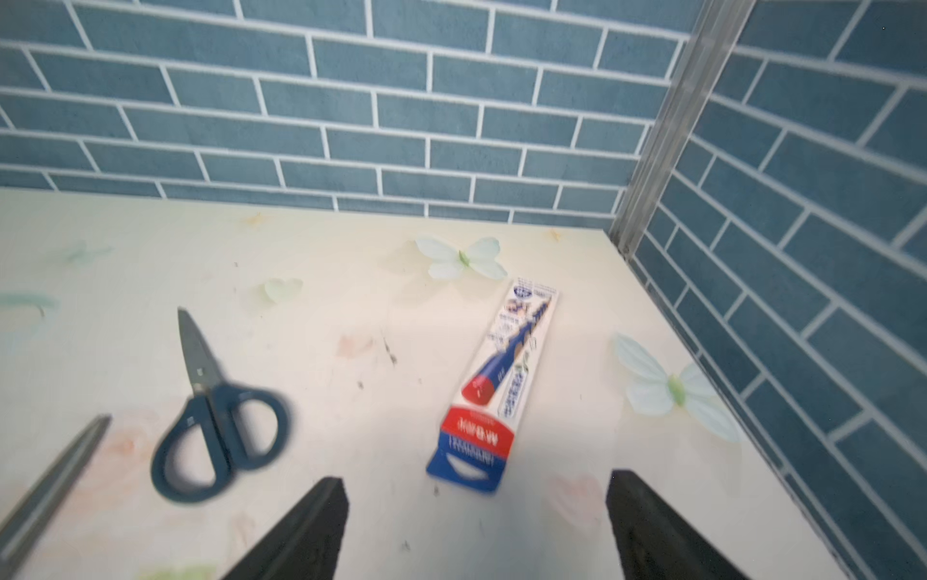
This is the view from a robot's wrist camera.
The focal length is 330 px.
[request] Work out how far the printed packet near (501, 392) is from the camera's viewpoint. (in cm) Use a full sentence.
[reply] The printed packet near (501, 392) sits 22.7 centimeters from the camera.
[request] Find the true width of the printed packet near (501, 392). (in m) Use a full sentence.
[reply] To fit around the printed packet near (501, 392), the fingers should spread 0.047 meters.
